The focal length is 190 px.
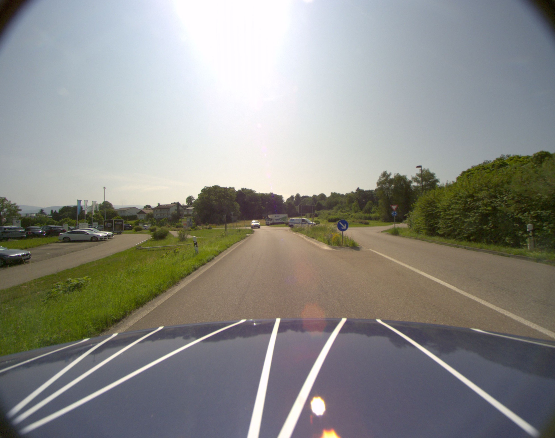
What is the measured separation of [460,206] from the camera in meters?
10.4

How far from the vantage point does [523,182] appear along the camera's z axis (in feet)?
24.5

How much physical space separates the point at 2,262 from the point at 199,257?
53.1 ft

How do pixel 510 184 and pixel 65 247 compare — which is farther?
pixel 65 247

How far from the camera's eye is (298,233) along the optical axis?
2100 cm

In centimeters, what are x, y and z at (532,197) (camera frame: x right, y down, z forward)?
(1002, -91, 770)

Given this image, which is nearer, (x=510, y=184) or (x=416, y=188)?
(x=510, y=184)

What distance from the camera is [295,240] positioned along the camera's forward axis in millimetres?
15715

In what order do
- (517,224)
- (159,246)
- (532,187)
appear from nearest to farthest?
(517,224), (532,187), (159,246)

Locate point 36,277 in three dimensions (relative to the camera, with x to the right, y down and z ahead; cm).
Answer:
(-1348, 314, 1087)

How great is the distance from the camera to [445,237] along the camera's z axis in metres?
11.4

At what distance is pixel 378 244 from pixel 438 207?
4.25 m

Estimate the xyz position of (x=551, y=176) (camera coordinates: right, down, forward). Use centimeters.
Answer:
(1152, -187, 821)

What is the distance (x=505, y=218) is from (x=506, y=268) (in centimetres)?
240

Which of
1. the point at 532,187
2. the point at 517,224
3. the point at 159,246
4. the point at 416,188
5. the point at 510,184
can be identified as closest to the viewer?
the point at 517,224

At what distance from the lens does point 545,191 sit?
7570 millimetres

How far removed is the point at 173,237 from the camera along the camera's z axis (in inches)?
1029

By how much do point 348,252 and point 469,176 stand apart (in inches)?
496

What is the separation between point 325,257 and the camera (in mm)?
8455

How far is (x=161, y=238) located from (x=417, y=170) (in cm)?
3433

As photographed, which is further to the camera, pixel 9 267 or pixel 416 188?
pixel 416 188

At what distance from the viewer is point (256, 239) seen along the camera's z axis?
57.4 ft

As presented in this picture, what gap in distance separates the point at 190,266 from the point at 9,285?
10879 mm
